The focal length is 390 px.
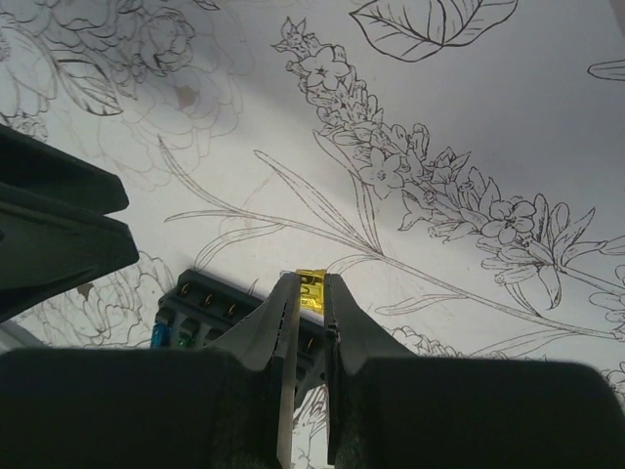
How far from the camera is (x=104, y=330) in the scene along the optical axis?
0.879 ft

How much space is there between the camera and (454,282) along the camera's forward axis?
19.0 centimetres

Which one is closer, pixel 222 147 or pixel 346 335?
pixel 346 335

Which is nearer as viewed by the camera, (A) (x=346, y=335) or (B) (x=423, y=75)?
(A) (x=346, y=335)

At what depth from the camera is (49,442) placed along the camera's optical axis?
0.097ft

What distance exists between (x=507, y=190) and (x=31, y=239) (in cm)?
17.7

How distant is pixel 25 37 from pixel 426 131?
219 mm

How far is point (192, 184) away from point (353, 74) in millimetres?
102

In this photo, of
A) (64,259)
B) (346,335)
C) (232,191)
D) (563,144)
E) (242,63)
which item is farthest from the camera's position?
(232,191)

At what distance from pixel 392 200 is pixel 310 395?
0.134 meters

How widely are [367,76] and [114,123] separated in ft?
0.460

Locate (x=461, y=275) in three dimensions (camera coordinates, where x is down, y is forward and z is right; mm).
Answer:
(19, 188, 72)

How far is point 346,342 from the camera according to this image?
3.24 inches

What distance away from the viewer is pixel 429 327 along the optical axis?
7.95 inches

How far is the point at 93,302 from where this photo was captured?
0.858ft

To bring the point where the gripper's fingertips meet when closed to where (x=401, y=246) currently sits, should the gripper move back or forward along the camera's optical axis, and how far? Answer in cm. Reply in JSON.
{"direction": "forward", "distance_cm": 4.2}

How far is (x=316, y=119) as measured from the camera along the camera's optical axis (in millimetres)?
181

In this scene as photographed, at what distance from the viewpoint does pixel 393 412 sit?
0.037 metres

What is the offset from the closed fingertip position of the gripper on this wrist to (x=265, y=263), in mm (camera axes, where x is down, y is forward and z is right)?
(-3, 66, -23)

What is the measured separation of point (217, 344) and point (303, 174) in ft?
0.406

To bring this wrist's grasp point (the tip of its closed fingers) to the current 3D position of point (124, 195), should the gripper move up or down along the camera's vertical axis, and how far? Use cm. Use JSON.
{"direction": "up", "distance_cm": 3.4}

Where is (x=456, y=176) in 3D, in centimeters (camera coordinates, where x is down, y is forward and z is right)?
(-2.7, 17.3, 6.4)

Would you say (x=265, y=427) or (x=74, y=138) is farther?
(x=74, y=138)

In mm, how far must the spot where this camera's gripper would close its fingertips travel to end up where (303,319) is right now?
76

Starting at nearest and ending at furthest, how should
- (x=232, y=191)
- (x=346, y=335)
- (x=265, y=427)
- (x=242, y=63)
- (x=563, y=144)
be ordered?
(x=265, y=427), (x=346, y=335), (x=563, y=144), (x=242, y=63), (x=232, y=191)

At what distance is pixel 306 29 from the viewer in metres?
0.169

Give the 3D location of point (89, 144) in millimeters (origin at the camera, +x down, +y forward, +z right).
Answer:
(-53, 219, -130)
